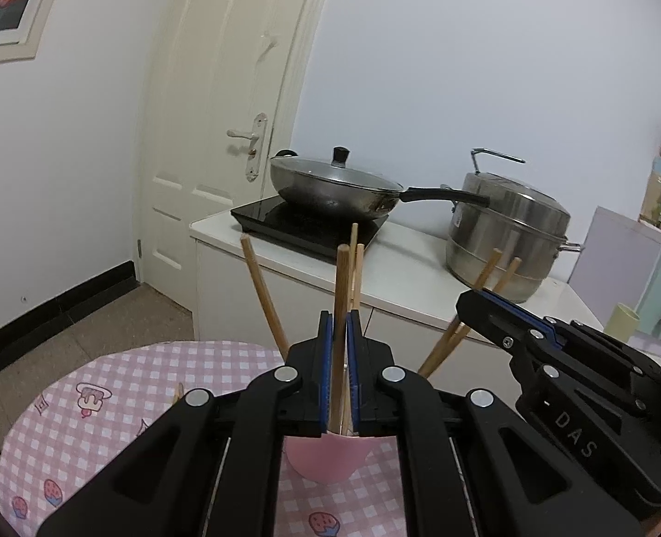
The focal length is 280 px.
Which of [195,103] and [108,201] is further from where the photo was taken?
[108,201]

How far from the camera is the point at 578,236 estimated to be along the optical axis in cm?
68.7

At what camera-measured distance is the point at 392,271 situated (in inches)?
21.71

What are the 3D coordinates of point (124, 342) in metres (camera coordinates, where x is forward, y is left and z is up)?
(1.063, 0.976, -0.370)

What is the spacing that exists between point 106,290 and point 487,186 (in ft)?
6.018

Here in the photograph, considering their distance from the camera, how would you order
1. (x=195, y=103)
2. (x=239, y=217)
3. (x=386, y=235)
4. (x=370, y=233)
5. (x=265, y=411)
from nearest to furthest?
(x=265, y=411), (x=239, y=217), (x=370, y=233), (x=386, y=235), (x=195, y=103)

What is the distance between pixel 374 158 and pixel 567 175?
64.9 cm

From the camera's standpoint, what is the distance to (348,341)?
10.0cm

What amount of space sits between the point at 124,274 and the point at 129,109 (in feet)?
3.133

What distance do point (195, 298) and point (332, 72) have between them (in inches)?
30.95

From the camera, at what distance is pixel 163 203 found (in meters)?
1.211

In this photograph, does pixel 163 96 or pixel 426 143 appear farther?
pixel 163 96

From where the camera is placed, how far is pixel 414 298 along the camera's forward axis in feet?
1.548

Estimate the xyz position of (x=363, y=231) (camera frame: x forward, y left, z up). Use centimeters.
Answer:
(60.3, -7.1, 7.8)

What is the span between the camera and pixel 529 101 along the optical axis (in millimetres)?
600

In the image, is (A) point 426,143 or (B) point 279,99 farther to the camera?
(B) point 279,99

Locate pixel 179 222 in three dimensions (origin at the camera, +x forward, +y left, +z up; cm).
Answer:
(121.5, 72.1, 20.9)

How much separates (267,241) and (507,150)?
73.5 cm

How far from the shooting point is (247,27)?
0.769 m

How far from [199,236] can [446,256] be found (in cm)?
54.0

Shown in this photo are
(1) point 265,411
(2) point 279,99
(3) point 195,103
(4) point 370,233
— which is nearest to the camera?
(1) point 265,411

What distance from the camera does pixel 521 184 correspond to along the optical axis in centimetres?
49.5

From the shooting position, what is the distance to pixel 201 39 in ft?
2.747
